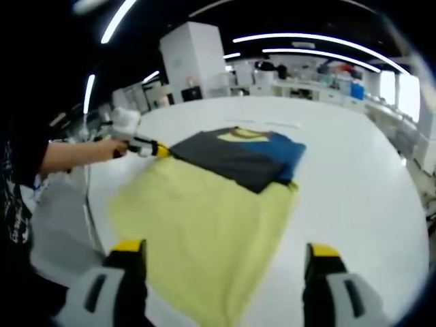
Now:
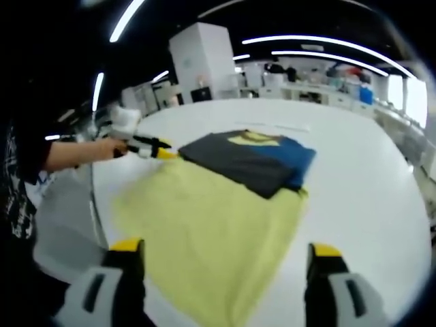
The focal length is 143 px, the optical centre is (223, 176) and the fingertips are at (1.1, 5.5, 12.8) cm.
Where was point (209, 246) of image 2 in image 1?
[201, 243]
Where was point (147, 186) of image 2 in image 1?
[141, 186]
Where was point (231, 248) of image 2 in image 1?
[223, 244]
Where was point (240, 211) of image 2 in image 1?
[231, 207]
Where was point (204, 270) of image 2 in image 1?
[197, 268]
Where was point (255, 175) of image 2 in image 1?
[245, 171]
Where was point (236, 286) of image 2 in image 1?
[228, 282]
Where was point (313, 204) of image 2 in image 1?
[303, 198]
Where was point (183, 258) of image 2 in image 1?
[177, 257]
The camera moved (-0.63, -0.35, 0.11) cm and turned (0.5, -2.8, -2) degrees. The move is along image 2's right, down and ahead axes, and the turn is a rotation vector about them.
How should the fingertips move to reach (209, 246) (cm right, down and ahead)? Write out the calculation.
In image 1: (201, 243)
Lens distortion: small
With the camera's turn undone = (201, 243) rotated by (-0.5, 2.8, 2) degrees = (206, 243)
Shift in x = 206 - 209 = -3 px, too small to triangulate
Estimated depth ≈ 17.3 cm
Right of the camera ≈ -1.8 cm
Down from the camera ≈ 9.2 cm
Offset = (right, down, depth) - fingertips = (-1.8, 9.2, 17.3) - (1.1, 5.5, 12.8) = (-2.9, 3.7, 4.5) cm
Between the fingers? no
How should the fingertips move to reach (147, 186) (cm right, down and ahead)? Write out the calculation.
In image 1: (141, 186)
Lens distortion: too large to triangulate
Estimated depth ≈ 31.0 cm
Right of the camera ≈ -18.2 cm
Down from the camera ≈ 2.3 cm
Offset = (right, down, depth) - fingertips = (-18.2, 2.3, 31.0) - (1.1, 5.5, 12.8) = (-19.3, -3.2, 18.2) cm
Between the fingers? no
